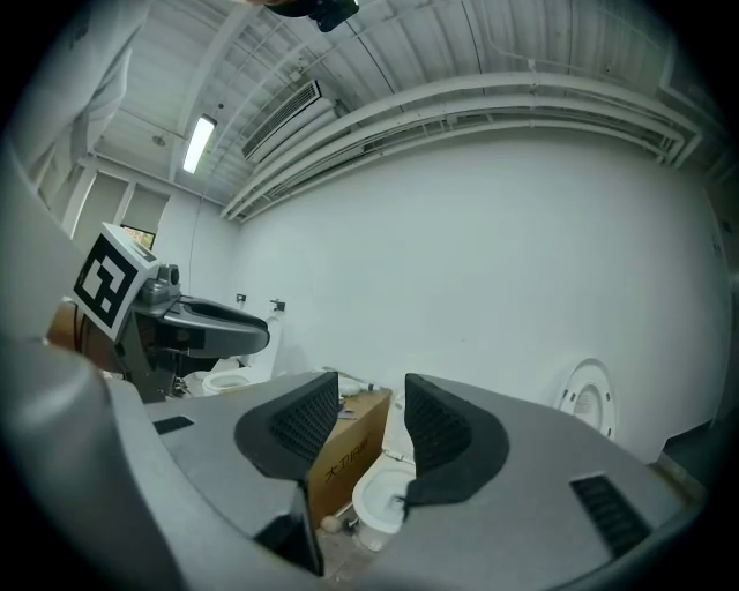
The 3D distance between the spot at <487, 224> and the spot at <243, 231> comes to 156 inches.
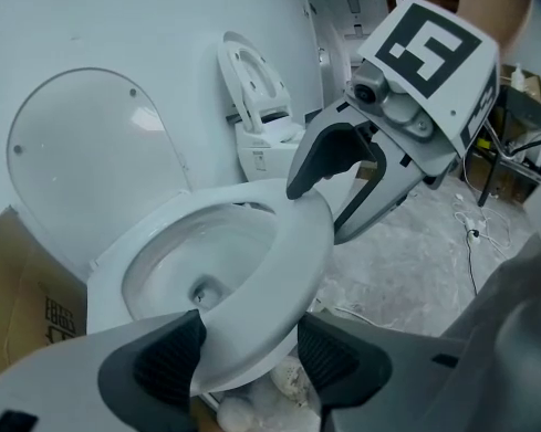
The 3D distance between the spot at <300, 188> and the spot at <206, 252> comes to 14 inches.
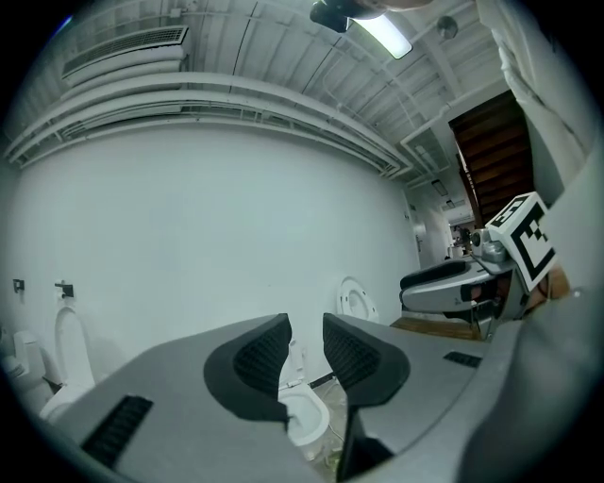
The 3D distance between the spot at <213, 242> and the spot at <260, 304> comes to 21 inches.
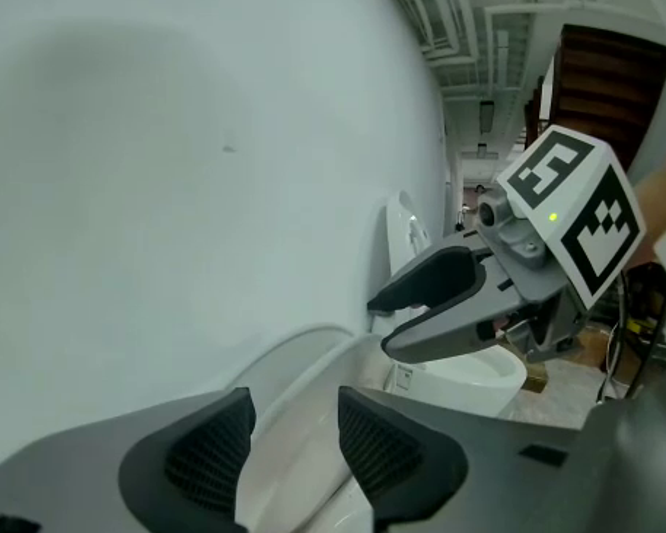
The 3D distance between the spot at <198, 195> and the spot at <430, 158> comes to 77 inches.
